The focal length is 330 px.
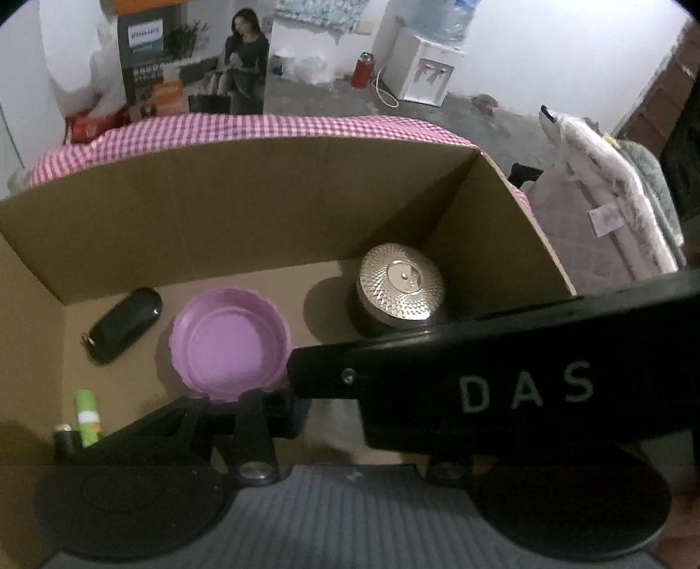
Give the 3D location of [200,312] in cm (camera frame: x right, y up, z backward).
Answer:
(-9.3, -0.9, -18.7)

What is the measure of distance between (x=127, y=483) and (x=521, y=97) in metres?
2.337

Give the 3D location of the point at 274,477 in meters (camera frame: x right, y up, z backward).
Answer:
(-0.016, -0.037, -0.060)

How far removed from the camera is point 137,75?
23.91 inches

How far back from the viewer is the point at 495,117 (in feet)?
5.197

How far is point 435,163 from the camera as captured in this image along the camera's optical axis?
0.631 feet

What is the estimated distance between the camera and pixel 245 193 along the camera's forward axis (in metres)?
0.172

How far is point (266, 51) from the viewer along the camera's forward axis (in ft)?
2.383

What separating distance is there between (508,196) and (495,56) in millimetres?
1875

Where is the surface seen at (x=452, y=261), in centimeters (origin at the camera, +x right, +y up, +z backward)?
(8.0, 2.9, -24.6)

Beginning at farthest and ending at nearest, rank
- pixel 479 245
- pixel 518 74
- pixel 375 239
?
pixel 518 74
pixel 375 239
pixel 479 245

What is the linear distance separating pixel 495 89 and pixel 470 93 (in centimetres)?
16.7

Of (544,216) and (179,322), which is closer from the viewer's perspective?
(179,322)

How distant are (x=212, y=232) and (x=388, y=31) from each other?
1.631 metres

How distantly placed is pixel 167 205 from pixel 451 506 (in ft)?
0.608

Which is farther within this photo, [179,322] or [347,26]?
[347,26]

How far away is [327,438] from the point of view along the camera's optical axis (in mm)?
190

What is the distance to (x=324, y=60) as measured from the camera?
1254mm

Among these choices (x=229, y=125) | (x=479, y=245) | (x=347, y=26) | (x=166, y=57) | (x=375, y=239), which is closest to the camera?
(x=479, y=245)

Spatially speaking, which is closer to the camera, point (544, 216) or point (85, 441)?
point (85, 441)

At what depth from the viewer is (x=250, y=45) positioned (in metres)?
0.689

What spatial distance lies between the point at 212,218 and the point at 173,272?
0.057 meters

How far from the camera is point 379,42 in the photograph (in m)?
1.250
